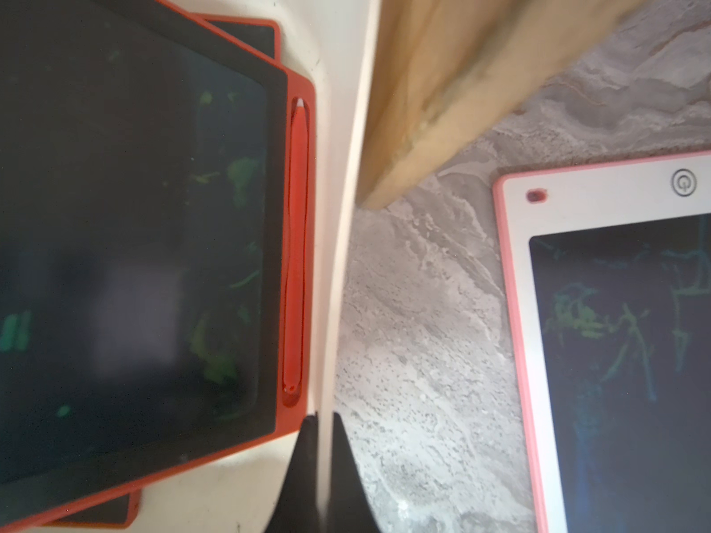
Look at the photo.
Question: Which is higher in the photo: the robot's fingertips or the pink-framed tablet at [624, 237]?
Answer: The pink-framed tablet at [624, 237].

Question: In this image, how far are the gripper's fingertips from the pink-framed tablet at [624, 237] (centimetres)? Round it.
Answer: About 17 centimetres.

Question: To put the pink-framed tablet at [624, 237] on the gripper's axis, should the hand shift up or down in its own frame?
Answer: Up.

